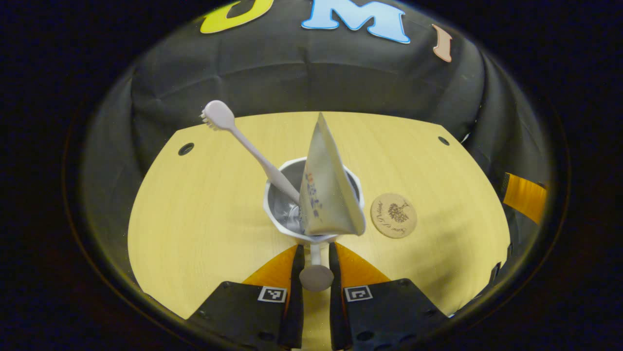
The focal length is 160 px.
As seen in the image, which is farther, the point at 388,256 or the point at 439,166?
the point at 439,166

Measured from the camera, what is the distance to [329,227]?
73 mm

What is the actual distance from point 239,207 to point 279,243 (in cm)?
9.6

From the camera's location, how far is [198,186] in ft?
0.834

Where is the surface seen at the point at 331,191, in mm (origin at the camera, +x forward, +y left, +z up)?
(69, -8, -6)

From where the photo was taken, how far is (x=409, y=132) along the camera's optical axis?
0.418 metres

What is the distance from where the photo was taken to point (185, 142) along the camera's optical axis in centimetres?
35.5

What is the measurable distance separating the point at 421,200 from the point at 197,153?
20.97 inches

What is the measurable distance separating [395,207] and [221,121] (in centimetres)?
27.9

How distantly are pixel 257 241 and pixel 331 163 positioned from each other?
19.3 centimetres

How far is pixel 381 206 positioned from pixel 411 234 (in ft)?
0.263

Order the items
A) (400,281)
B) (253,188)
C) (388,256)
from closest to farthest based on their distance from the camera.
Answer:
(400,281) → (388,256) → (253,188)

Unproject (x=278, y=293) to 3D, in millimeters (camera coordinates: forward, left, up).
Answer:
(61, 18, -69)

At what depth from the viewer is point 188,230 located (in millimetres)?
193

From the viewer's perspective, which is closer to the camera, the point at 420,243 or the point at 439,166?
the point at 420,243

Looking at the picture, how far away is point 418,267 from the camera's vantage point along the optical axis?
0.551ft

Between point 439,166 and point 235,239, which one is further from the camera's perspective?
point 439,166

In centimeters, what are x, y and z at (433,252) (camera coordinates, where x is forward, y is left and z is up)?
(18.2, -21.3, -14.4)

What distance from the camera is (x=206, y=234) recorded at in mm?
195

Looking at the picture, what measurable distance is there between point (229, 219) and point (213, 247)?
61mm

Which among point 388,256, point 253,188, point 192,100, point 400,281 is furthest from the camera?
point 192,100

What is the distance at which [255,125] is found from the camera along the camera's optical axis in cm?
39.8

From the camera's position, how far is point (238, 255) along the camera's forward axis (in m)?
0.182
